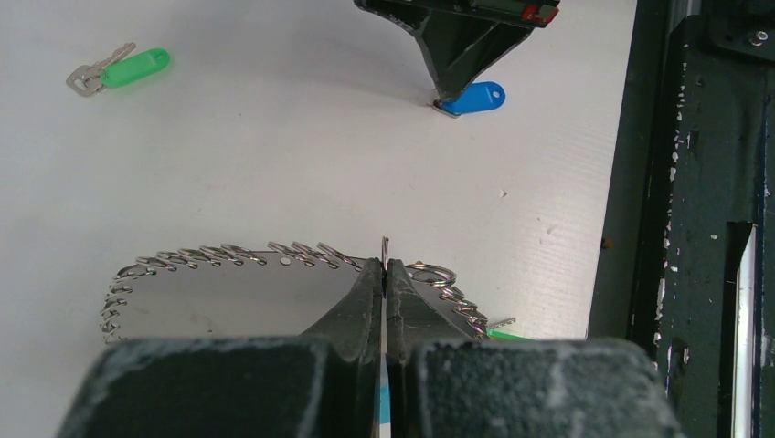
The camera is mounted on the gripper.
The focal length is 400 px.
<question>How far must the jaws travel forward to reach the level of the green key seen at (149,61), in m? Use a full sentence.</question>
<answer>Along the tool axis, the green key seen at (149,61) sits beyond the tool tip by 0.186 m.</answer>
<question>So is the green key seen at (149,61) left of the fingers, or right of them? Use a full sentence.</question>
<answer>Relative to the gripper, the green key seen at (149,61) is on the left.</answer>
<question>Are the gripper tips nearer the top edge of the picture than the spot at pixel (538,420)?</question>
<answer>Yes.</answer>
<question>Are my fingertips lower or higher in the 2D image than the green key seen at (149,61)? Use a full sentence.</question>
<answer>The fingertips are lower in the 2D image.</answer>
